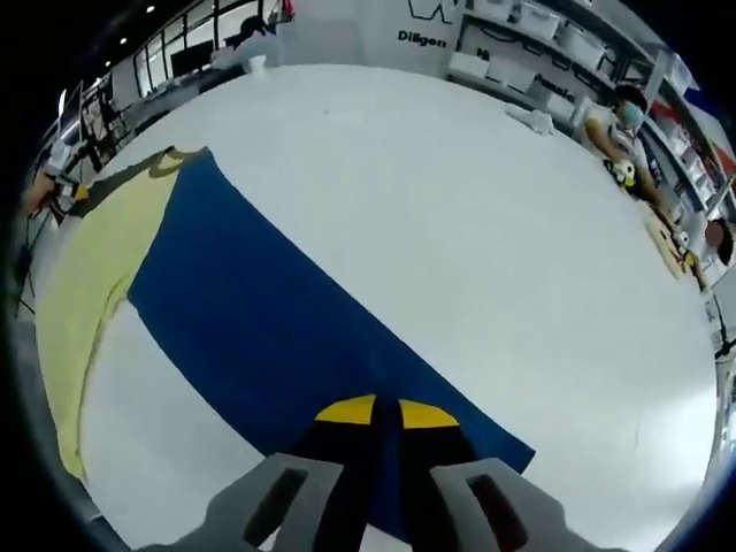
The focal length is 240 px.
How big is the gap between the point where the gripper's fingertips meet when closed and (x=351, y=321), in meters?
0.047

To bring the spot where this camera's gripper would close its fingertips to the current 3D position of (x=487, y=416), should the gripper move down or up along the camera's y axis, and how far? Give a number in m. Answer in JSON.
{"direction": "down", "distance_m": 0.020}

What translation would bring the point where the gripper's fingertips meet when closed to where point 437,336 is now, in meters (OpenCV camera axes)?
(0.022, -0.026, 0.015)

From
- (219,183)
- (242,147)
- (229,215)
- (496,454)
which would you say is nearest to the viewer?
(496,454)

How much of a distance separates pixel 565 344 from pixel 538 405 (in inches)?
2.26

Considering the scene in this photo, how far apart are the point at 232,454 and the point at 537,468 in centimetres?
18.7

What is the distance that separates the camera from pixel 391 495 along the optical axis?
0.290 ft

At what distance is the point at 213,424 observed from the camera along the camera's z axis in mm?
99

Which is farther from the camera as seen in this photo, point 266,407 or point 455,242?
point 455,242

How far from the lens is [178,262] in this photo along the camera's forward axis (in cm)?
13.7

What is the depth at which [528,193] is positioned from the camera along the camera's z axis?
243 mm

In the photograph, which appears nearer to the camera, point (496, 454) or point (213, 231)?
point (496, 454)

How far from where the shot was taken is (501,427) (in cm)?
11.6

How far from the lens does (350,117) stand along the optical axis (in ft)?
0.949

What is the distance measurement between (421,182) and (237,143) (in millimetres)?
250

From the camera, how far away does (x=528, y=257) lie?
7.36 inches

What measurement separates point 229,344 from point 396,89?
578 mm

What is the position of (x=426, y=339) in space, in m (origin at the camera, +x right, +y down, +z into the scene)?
(0.026, 0.031, 0.141)

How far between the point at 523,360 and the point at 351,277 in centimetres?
13.0

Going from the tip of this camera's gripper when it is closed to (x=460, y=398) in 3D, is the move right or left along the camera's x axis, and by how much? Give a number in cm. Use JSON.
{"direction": "right", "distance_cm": 3.3}

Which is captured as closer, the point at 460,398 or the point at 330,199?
the point at 460,398

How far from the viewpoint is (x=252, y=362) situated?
11.5 centimetres

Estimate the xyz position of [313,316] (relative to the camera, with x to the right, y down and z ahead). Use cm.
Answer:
(-3.9, 1.6, 13.4)

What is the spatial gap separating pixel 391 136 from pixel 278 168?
14.7 cm

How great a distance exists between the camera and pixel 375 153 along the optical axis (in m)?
0.237

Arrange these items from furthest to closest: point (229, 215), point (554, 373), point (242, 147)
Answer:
point (242, 147) → point (229, 215) → point (554, 373)

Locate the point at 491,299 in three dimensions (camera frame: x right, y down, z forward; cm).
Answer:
(7.8, 0.8, 16.0)
